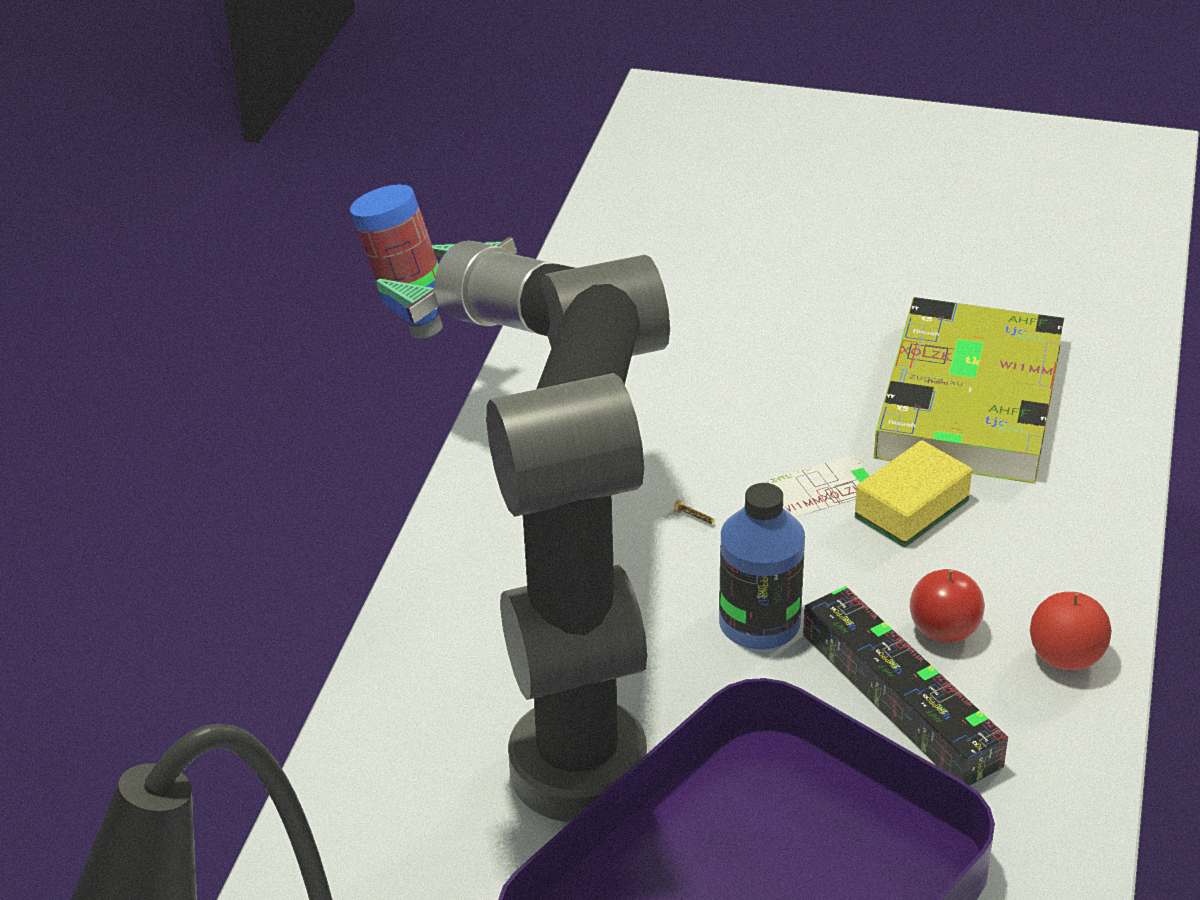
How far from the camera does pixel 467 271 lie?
1813mm

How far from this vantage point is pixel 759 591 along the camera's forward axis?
167.5 cm

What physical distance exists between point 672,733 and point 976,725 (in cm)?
23.0

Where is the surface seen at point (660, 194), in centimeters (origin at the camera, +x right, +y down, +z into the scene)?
(6.4, -26.9, 224.2)

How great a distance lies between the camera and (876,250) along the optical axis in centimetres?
215.3

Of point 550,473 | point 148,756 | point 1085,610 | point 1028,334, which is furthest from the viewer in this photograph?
point 148,756

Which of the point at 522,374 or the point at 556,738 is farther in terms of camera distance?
the point at 522,374

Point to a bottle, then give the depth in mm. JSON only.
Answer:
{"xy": [398, 247], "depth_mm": 1879}

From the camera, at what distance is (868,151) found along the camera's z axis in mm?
2299

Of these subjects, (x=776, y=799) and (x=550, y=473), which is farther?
(x=776, y=799)

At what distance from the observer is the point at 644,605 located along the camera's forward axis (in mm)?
1758

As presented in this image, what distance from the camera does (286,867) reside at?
61.11 inches

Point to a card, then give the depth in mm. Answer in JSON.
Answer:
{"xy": [821, 485], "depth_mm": 1870}

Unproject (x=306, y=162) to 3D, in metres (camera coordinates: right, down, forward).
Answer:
(-0.566, -0.554, 4.104)

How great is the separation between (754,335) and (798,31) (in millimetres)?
2555

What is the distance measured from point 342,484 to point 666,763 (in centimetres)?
183.4

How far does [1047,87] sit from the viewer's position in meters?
4.266

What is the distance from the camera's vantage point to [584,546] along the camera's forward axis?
1.435m

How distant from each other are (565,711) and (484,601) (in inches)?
9.93
